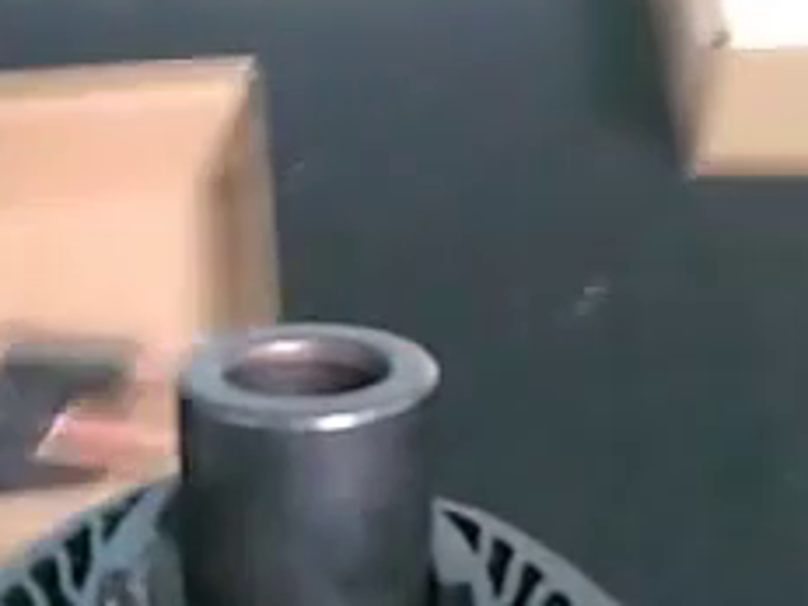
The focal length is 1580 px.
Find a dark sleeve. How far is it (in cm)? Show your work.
Position in the image: (302, 569)
Edge pixels: (182, 592), (434, 595)
Size in the image = √((434 - 182)² + (595 - 592)²) = 252 px
Real size ≈ 1.9 cm
Depth = focal length × real size / size in the image = 1580 × 1.9 / 252 = 11.9 cm
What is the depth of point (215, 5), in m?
0.563
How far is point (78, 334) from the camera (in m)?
0.455
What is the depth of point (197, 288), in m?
0.464
